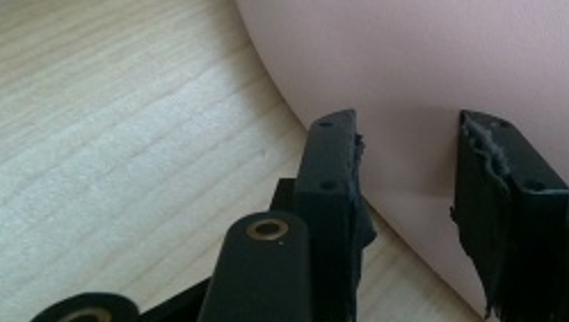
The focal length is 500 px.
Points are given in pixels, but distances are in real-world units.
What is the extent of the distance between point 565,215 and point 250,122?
0.281ft

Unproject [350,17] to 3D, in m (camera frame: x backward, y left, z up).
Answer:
(-0.112, -0.015, 0.033)

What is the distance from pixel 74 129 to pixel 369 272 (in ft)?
0.270

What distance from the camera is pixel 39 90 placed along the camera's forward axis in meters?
0.127

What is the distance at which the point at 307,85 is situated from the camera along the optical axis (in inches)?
4.84

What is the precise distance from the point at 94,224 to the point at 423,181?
78 millimetres

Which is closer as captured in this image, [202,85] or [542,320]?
[542,320]

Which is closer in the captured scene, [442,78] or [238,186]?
[442,78]

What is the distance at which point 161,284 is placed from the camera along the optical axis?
4.79 inches

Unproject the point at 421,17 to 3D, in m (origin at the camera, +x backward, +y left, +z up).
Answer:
(-0.097, -0.028, 0.029)

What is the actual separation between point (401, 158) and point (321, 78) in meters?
0.028

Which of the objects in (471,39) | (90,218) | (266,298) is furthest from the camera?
(90,218)

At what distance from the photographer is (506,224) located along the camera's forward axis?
7.5 cm

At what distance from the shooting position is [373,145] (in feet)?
0.402

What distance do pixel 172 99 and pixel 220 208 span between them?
0.102 feet

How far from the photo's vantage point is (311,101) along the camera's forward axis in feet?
0.403

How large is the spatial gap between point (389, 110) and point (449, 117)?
1.6cm

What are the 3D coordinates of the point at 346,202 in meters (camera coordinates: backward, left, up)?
(-0.078, -0.010, -0.006)

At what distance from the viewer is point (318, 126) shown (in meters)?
0.101

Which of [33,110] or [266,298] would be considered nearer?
[266,298]

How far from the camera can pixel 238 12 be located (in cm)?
13.8

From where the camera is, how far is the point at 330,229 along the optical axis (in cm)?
7.8

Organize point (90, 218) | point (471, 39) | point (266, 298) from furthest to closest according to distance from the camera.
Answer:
point (90, 218)
point (471, 39)
point (266, 298)
